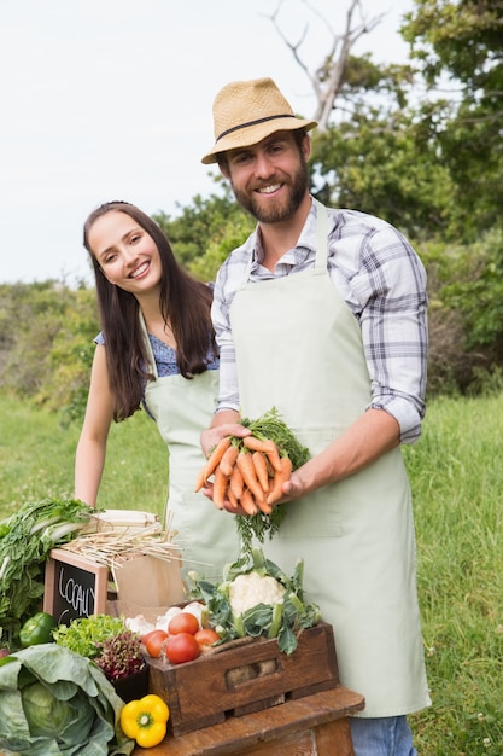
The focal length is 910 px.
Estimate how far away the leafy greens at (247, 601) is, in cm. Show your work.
Edges: (202, 612), (320, 613)
True size: about 28.6 cm
Size in the image = sqrt((320 - 202)^2 + (613 - 612)^2) = 118 px
Distance from the camera = focal length * true size / size in the image = 910 * 28.6 / 118 = 220.6 cm
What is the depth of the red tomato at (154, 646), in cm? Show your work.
Edges: (155, 630), (155, 659)
True size: about 7.0 cm
Size in the image = 659 - 630 = 29 px
Distance from the camera = focal length * true size / size in the image = 910 * 7.0 / 29 = 219.7 cm
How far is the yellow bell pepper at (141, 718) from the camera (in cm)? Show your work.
Edges: (148, 694), (148, 748)
True size: about 11.7 cm
Size in the image = 748 - 694 = 54 px
Distance from the camera = focal length * true size / size in the image = 910 * 11.7 / 54 = 197.2 cm
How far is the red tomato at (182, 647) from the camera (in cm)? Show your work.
Edges: (165, 648), (200, 649)
True size: about 8.0 cm
Size in the image = sqrt((200 - 165)^2 + (649 - 648)^2) = 35 px
Distance from the camera = focal length * true size / size in the image = 910 * 8.0 / 35 = 208.0 cm
